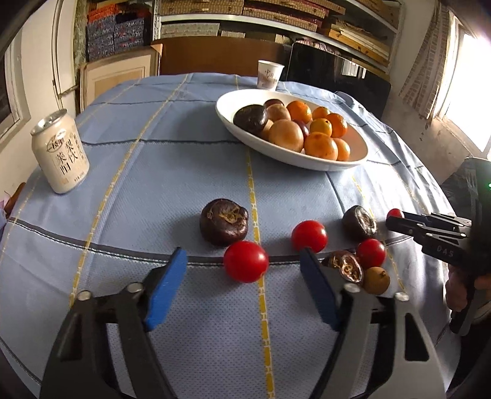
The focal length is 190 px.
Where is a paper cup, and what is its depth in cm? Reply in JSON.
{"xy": [269, 78], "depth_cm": 42.8}
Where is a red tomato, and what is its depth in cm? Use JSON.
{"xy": [245, 261], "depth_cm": 12.1}
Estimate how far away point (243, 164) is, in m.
0.23
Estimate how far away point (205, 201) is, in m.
0.18
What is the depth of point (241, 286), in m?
0.13
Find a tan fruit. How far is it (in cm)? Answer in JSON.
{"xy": [376, 280], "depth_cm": 11.9}
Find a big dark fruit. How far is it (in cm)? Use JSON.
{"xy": [223, 222], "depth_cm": 14.4}
